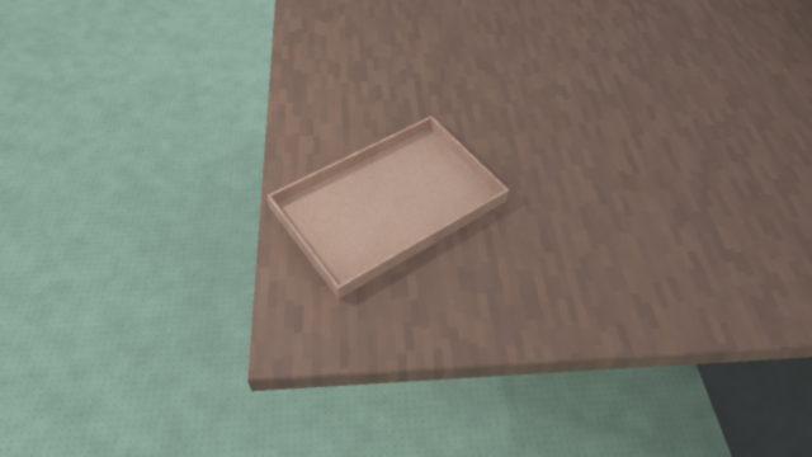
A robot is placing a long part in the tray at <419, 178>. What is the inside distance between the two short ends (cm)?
~24cm
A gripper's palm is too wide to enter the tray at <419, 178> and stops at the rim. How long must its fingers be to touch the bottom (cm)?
~2cm
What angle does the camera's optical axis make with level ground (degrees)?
~53 degrees
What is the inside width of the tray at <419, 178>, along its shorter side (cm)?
~15cm
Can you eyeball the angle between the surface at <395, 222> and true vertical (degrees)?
~90 degrees
